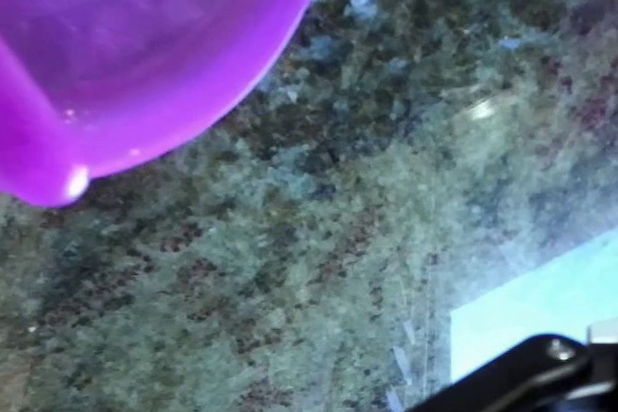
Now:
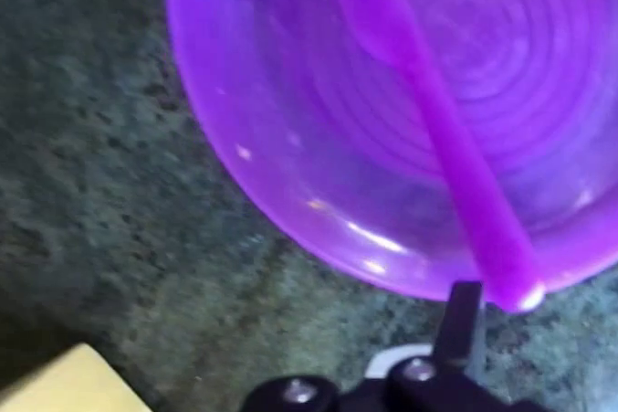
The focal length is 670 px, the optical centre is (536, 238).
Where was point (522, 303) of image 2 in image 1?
[51, 198]
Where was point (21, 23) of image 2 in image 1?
out of view
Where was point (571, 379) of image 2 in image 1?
[266, 281]
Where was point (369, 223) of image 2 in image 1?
out of view
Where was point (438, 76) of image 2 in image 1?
out of view
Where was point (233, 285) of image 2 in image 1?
out of view
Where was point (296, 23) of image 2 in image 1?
out of view
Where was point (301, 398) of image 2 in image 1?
on the gripper
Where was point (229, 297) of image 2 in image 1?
out of view
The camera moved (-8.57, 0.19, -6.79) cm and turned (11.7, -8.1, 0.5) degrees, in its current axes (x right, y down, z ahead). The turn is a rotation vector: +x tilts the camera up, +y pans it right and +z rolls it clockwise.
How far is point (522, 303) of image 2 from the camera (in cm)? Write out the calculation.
Match in image 1: (51, 198)
Lens distortion: small
With the camera's turn undone = (51, 198) rotated by (-11.7, 8.1, -0.5) degrees = (180, 337)
Disparity in x = 180 - 522 = -342 px
Pixels from centre = 180 - 536 = -356 px
Depth = (focal length * move right - pixels from centre * move ahead) / disparity = (670 * (-8.57) - (-356) * (-6.79)) / (-342) = (-5741.9 - 2417.24) / (-342) = -8159.14 / (-342) = 23.9 cm
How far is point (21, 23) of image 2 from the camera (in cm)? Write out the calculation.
Match in image 1: out of view, so can't triangulate
Estimated depth ~ 28.1 cm
